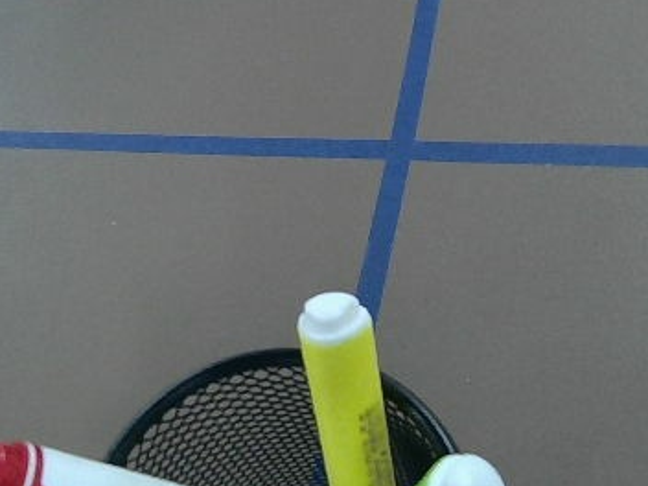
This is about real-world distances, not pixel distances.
The distance from the spot at pixel (161, 173) to the spot at pixel (122, 173) is 1.9 cm.
The distance from the spot at pixel (372, 459) to the spot at pixel (512, 391) is 11.2 cm.
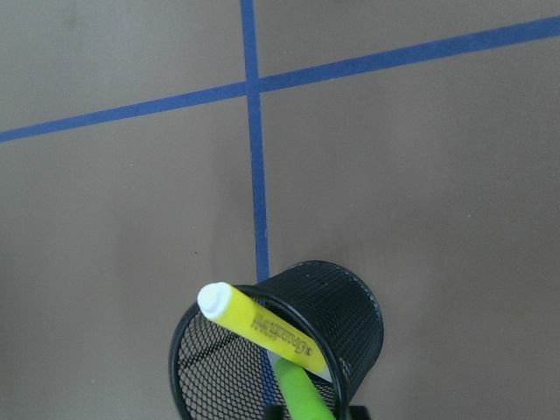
The distance from the spot at pixel (227, 343) to the spot at pixel (31, 112) is 30.0 cm.
The distance from the spot at pixel (175, 67) to the spot at pixel (27, 396) is 36.3 cm.
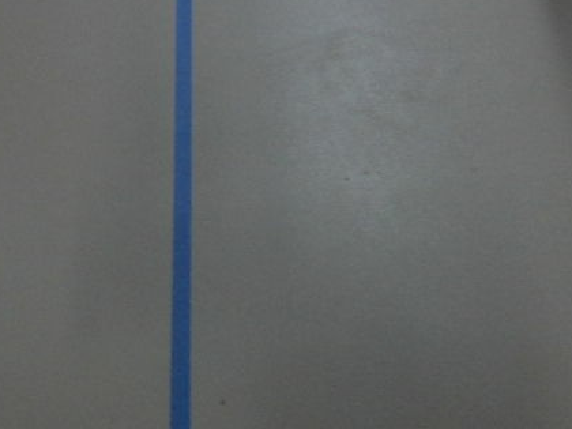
The distance from the spot at pixel (119, 386) to the spot at pixel (418, 36) is 25.3 cm.
The distance from the spot at pixel (21, 97) to the spot at pixel (162, 377) is 19.3 cm.
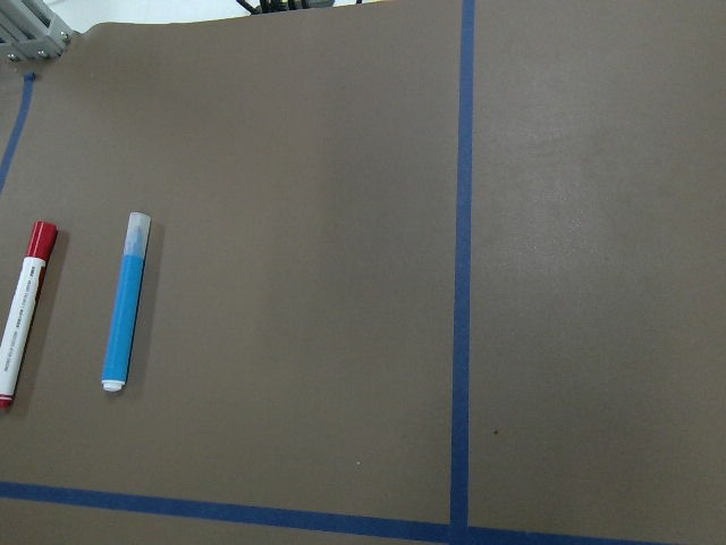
The distance from the spot at pixel (175, 190) to the spot at pixel (259, 479) is 23.0 cm.
The distance from the spot at pixel (492, 326) to the spot at pixel (690, 350) is 11.3 cm.
